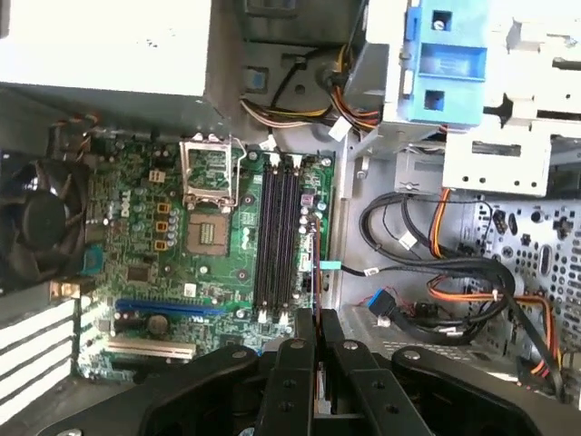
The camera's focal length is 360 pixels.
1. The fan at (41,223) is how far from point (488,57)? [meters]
It's about 0.314 m.
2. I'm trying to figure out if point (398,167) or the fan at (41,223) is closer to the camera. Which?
Pretty sure it's the fan at (41,223).
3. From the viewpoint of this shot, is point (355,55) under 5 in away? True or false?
false
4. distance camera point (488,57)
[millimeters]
Maybe 205 mm.
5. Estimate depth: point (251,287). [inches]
14.2 in or so.
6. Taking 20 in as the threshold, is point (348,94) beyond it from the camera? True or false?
false
